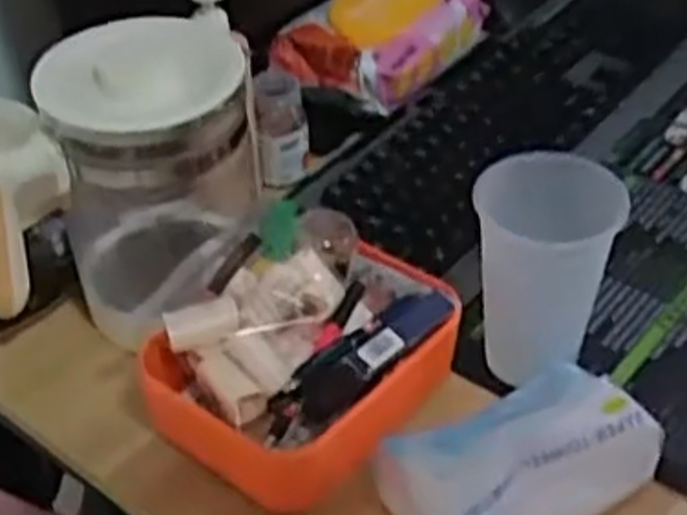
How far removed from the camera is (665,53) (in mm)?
985

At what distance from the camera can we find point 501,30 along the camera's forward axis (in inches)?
39.96

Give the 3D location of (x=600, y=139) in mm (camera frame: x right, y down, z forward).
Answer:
(206, -94, 893)

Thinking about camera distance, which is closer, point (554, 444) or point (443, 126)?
point (554, 444)

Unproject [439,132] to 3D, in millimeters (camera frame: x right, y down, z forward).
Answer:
(76, -99, 880)

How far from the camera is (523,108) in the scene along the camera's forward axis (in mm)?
907

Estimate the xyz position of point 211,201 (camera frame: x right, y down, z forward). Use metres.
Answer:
(-0.084, -0.035, 0.697)

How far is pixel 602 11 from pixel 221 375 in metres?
0.594

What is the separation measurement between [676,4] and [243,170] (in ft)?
1.865

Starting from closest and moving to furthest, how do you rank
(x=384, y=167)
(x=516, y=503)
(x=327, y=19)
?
(x=516, y=503) < (x=384, y=167) < (x=327, y=19)

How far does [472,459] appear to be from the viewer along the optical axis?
1.937 ft

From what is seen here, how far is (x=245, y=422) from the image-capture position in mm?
636

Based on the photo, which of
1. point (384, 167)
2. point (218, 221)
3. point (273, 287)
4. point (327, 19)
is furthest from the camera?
point (327, 19)

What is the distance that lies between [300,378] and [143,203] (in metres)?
0.156

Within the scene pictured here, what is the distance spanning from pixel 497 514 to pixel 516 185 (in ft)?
0.652

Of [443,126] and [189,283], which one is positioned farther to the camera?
[443,126]

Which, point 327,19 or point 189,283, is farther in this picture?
point 327,19

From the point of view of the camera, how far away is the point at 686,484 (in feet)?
2.156

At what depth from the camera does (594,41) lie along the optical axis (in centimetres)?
100.6

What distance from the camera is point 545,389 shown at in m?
0.658

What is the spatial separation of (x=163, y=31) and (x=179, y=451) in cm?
26.7

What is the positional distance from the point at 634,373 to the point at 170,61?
36.1 centimetres

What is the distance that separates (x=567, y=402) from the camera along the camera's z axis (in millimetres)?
627
